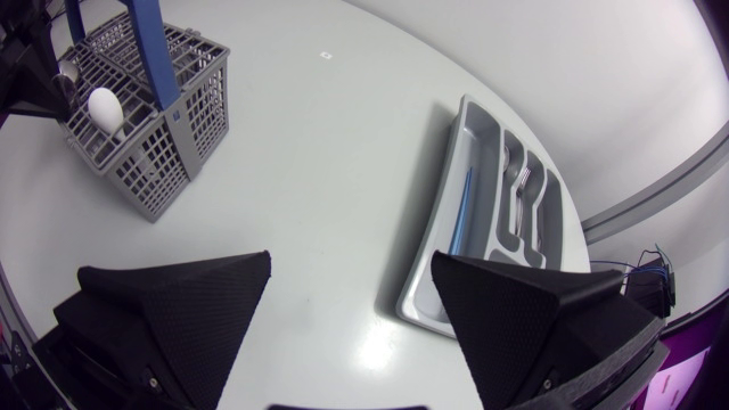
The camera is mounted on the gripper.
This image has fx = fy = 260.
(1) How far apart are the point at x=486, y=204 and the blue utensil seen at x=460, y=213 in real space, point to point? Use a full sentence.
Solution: The Euclidean distance from the point at x=486, y=204 to the blue utensil seen at x=460, y=213 measures 40 millimeters.
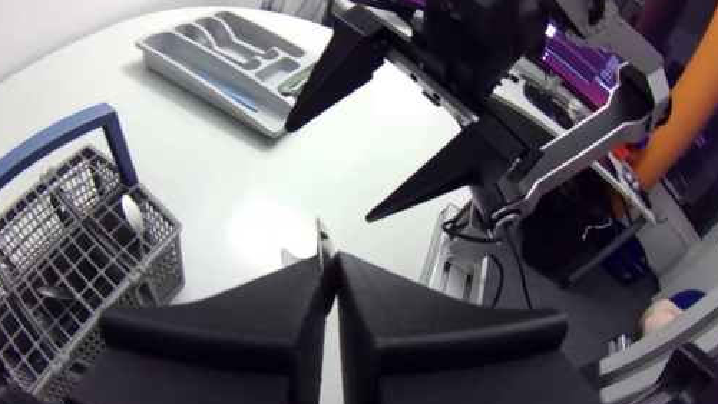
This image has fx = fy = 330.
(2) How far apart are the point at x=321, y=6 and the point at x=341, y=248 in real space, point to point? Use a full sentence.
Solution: The Euclidean distance from the point at x=321, y=6 to the point at x=341, y=248 measures 1445 millimeters.
